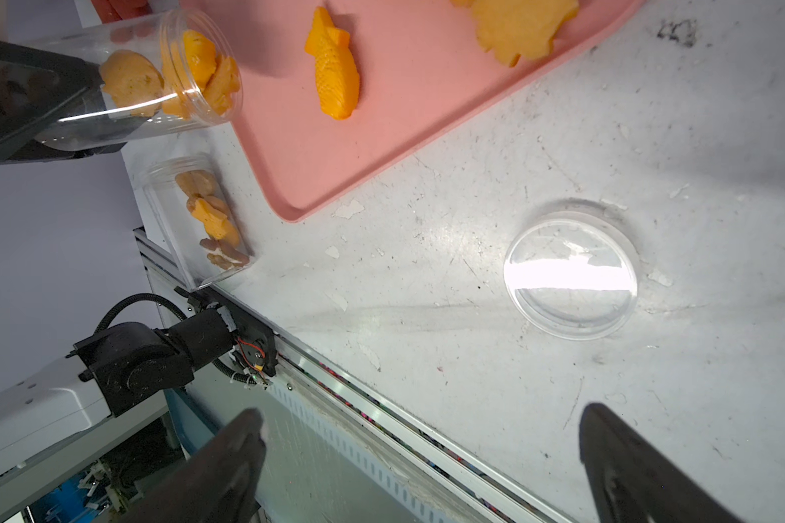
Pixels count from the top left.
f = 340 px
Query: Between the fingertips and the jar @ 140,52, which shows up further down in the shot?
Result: In the shot, the fingertips appear further down.
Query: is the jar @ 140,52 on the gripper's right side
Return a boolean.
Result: false
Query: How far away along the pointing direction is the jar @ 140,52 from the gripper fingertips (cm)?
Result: 15.9 cm or so.
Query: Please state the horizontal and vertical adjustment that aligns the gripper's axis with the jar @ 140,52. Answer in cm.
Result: Go 16.7 cm to the left and 8.9 cm up.
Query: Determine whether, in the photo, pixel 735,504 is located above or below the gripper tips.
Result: Pixel 735,504 appears below the gripper tips in the photo.
